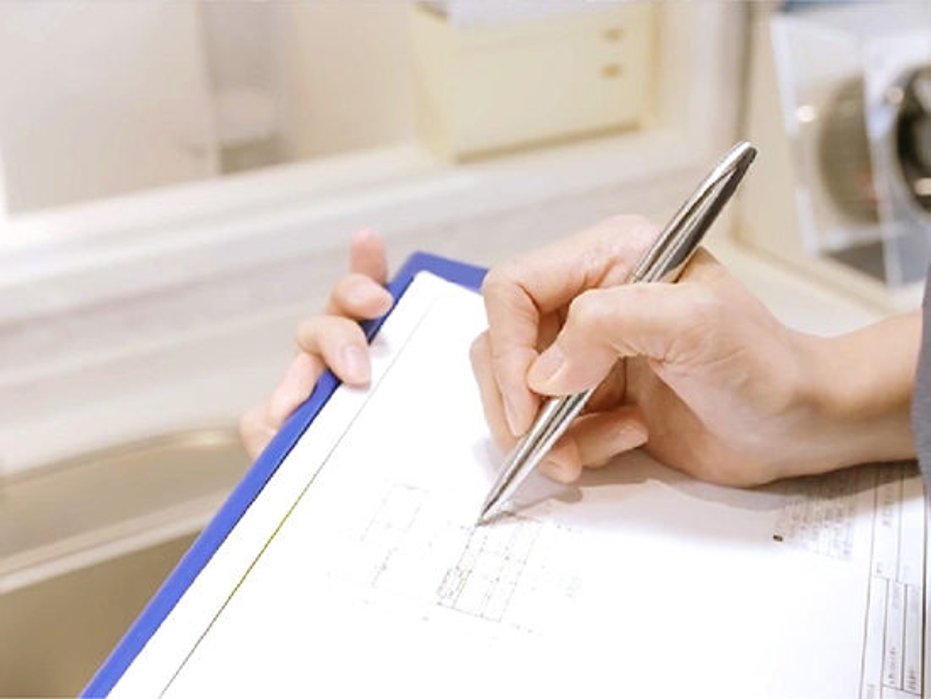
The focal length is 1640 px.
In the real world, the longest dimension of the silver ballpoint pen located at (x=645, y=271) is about 13.3 centimeters.
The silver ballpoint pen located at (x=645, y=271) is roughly 1.2 centimeters across.
